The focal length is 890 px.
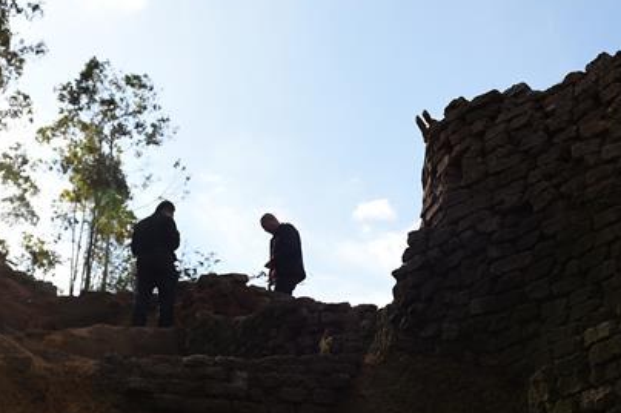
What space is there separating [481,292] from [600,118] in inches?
81.5

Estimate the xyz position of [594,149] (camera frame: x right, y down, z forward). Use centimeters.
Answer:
(261, -54, 805)

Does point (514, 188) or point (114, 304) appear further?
point (114, 304)

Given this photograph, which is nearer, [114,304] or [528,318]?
[528,318]

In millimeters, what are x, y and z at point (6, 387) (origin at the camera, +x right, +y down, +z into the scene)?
(-2677, 1633, 8300)

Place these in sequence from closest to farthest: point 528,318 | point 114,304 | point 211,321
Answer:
point 528,318, point 211,321, point 114,304

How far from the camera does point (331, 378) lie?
928 cm

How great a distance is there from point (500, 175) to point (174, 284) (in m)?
6.27

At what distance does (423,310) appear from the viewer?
941cm

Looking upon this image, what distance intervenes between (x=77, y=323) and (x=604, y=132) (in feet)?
33.6

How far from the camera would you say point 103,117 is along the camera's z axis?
27767 mm

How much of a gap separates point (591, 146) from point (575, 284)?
1.32 metres

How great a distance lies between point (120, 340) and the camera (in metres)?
12.3

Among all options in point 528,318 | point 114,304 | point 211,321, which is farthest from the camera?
point 114,304

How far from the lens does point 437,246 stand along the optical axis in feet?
31.6

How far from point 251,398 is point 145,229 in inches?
211

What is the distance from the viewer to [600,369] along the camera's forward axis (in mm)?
7011

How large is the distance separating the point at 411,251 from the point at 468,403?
6.96 feet

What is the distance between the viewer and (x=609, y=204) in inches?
301

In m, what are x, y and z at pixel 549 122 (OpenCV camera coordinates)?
(2.38, -0.85, 8.79)

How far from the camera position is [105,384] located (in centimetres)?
880

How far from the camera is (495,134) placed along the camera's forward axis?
9401 mm
